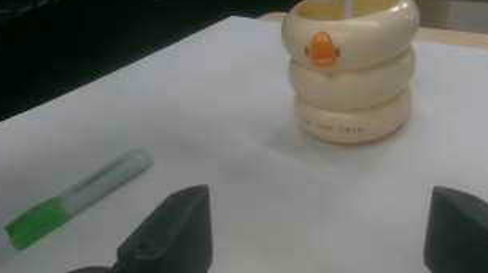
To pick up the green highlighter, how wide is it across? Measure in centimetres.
2.1

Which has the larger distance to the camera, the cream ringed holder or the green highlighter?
green highlighter

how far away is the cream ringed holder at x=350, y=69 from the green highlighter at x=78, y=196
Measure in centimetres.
23.6

